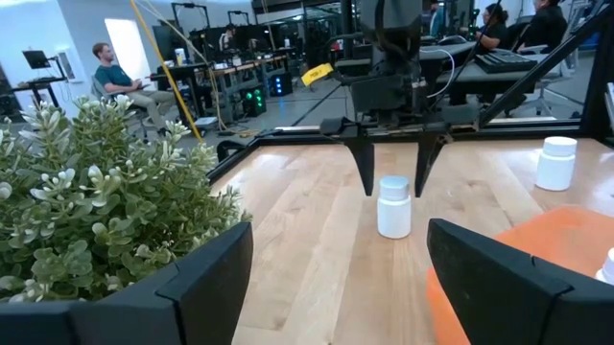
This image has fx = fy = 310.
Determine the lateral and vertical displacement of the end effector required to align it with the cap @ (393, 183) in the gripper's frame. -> Right: 9cm; down: 8cm.
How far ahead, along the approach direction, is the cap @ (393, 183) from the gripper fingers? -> 25cm.
